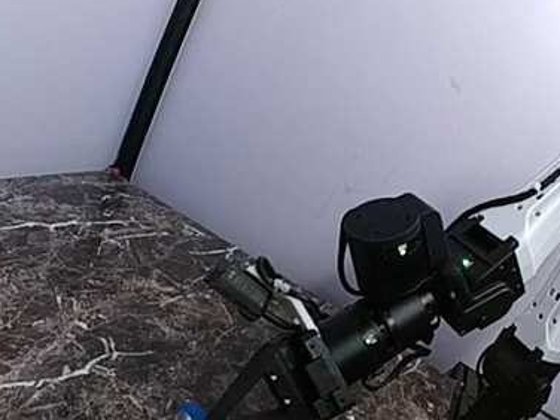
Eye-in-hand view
Of the spot at (x=306, y=5) and the spot at (x=286, y=337), nearest the camera position is the spot at (x=286, y=337).
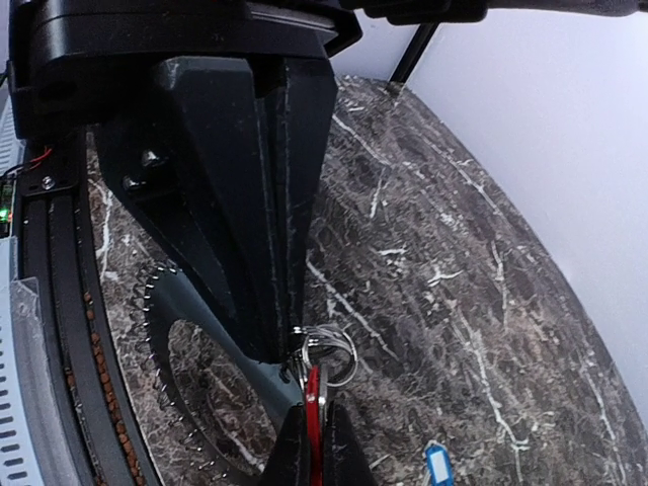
Of the spot at (x=267, y=116) and the spot at (x=79, y=234), nearest the camera position is the spot at (x=267, y=116).
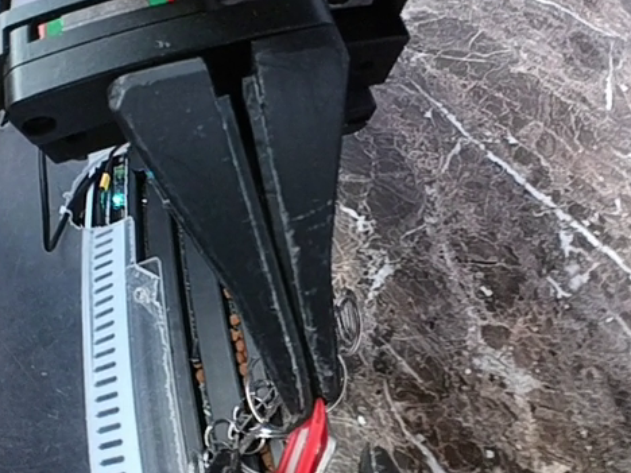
Of the spot at (x=546, y=294) and the spot at (x=511, y=109), nearest the camera position is the spot at (x=546, y=294).
